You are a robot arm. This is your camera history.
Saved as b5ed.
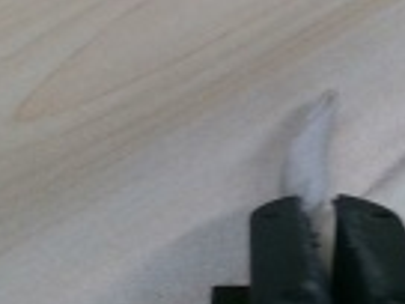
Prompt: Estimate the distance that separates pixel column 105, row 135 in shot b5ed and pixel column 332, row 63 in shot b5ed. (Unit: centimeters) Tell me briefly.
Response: Best guess: 4.8 centimeters.

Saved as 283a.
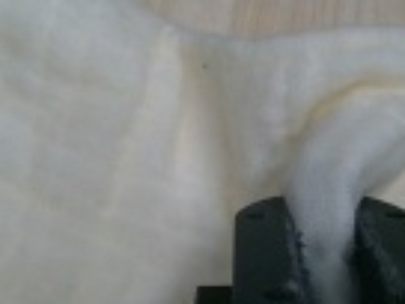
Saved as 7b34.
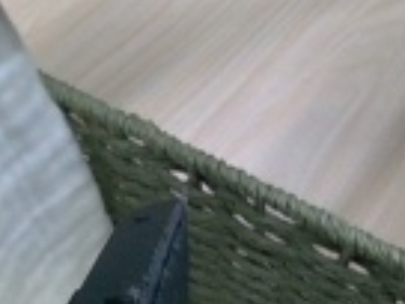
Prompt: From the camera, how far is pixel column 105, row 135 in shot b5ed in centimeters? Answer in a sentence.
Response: It's about 12.9 centimeters away.

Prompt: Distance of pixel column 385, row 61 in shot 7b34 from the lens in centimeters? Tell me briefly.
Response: Estimated at 38.4 centimeters.

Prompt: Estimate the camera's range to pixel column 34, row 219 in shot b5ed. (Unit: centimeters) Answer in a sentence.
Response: The camera is 12.3 centimeters from pixel column 34, row 219 in shot b5ed.

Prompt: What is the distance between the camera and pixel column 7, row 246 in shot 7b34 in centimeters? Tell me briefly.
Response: About 20.1 centimeters.

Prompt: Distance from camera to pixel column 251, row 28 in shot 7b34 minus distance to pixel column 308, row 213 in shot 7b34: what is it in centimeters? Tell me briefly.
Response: 22.8 centimeters more distance.

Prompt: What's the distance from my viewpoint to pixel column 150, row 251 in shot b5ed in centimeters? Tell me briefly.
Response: Depth: 11.8 centimeters.

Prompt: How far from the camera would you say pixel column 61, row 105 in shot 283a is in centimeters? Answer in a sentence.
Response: It's about 11.6 centimeters away.

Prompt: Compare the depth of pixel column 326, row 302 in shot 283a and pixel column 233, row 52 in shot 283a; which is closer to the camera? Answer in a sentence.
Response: Pixel column 326, row 302 in shot 283a is nearer the lens.

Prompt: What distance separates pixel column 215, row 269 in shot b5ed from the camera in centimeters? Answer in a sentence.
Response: It's roughly 11.5 centimeters from the lens.

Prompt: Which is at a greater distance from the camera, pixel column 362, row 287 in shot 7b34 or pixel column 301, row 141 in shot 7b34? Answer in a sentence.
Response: Pixel column 301, row 141 in shot 7b34 is deeper.

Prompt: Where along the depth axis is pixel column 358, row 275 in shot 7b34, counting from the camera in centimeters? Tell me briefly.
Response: Around 18.1 centimeters.

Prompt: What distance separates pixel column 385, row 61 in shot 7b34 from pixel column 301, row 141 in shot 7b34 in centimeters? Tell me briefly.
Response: Around 8.1 centimeters.

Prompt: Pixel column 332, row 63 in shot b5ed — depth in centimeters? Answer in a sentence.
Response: The depth is 13.4 centimeters.

